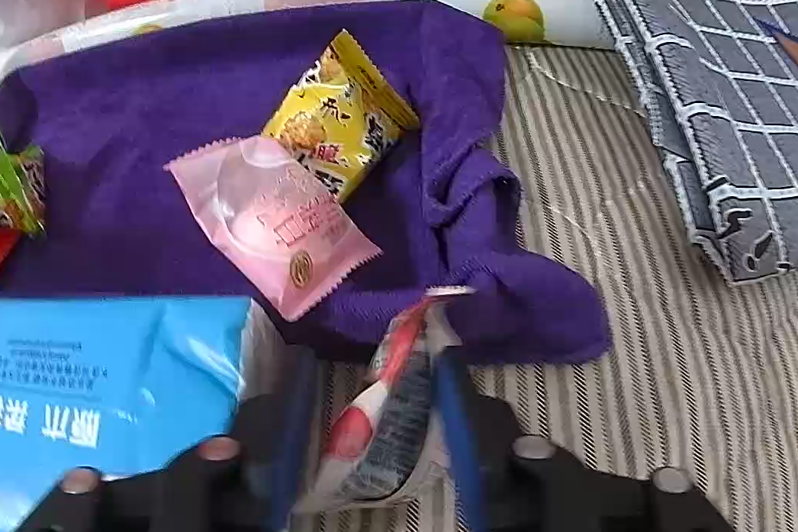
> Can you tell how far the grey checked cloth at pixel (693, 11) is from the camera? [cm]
The grey checked cloth at pixel (693, 11) is at a depth of 23.8 centimetres.
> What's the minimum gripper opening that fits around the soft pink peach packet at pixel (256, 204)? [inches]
The real-world width of the soft pink peach packet at pixel (256, 204) is close to 1.5 inches.
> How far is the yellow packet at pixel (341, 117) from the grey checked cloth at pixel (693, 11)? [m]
A straight line from the yellow packet at pixel (341, 117) to the grey checked cloth at pixel (693, 11) would be 0.262 metres long.
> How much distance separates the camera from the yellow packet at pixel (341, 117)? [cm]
The depth of the yellow packet at pixel (341, 117) is 18.4 centimetres.
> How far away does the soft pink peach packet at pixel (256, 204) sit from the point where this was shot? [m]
The estimated depth of the soft pink peach packet at pixel (256, 204) from the camera is 0.150 metres.
